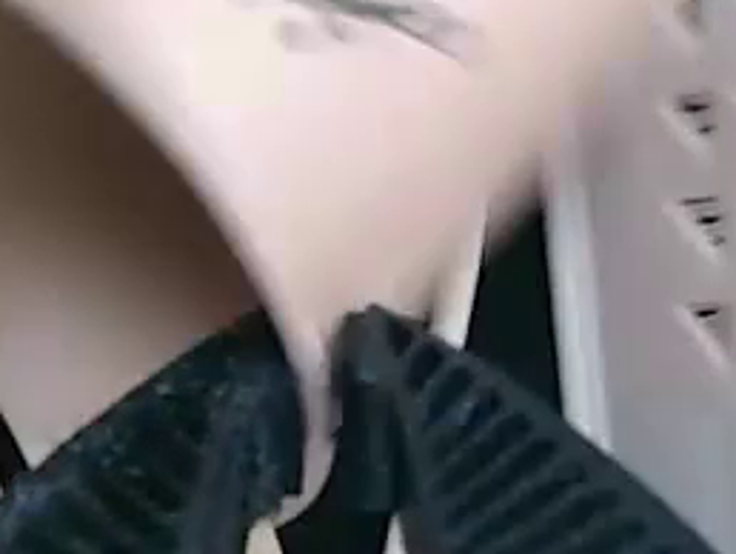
I need to know which is nearer the camera, the spot at pixel (15, 426) or the spot at pixel (124, 432).

the spot at pixel (124, 432)

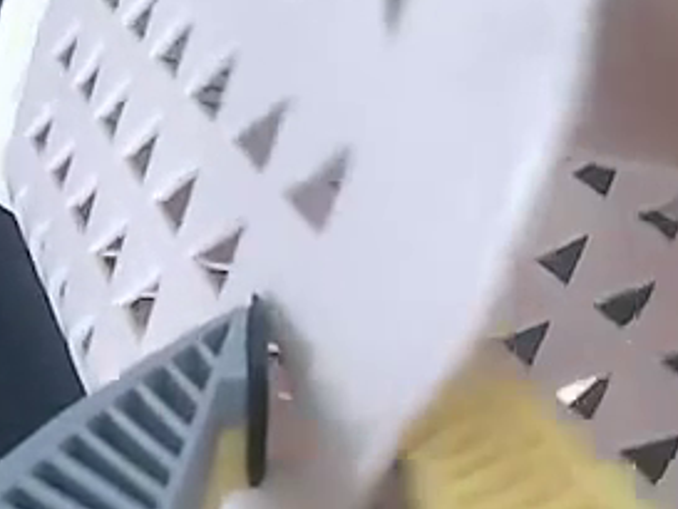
I need to know which is nearer the camera, the spot at pixel (204, 38) or the spot at pixel (237, 333).

the spot at pixel (237, 333)

